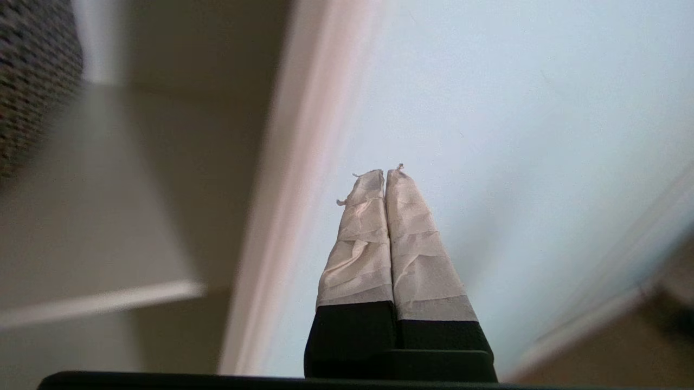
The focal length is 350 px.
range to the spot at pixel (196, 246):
378 millimetres
